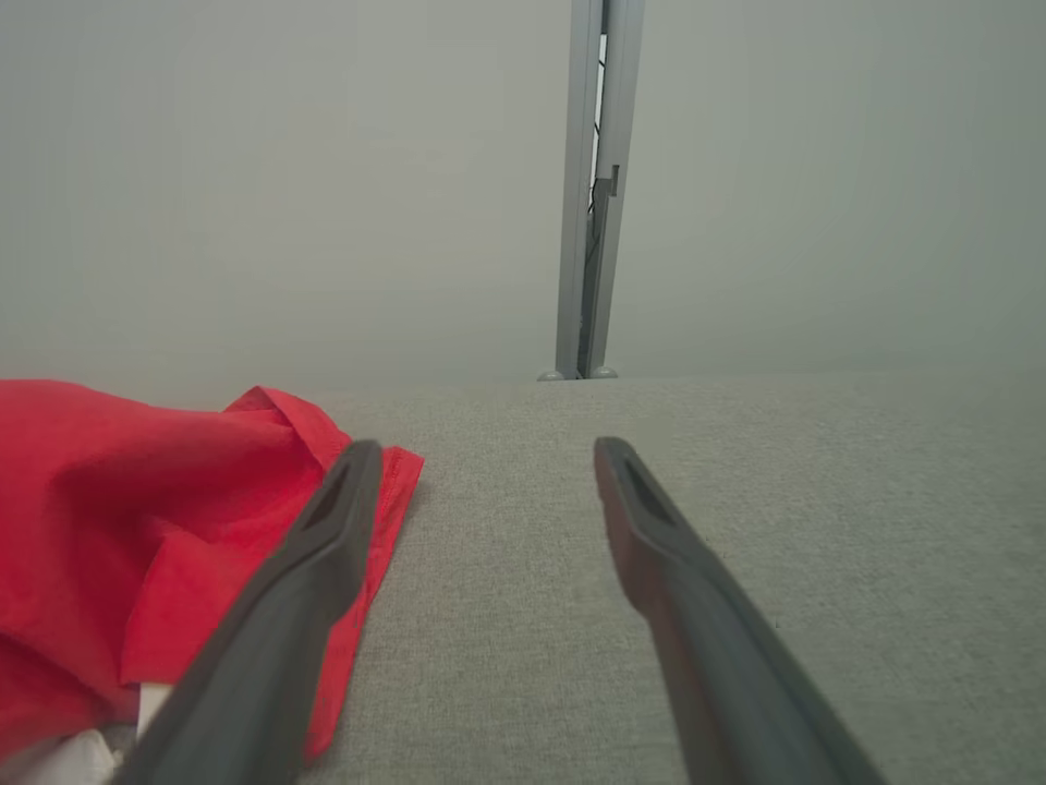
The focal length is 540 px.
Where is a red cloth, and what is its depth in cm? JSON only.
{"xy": [44, 521], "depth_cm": 16.2}
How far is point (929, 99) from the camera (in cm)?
58.3
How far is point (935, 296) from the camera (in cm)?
69.9
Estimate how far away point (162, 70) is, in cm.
54.9
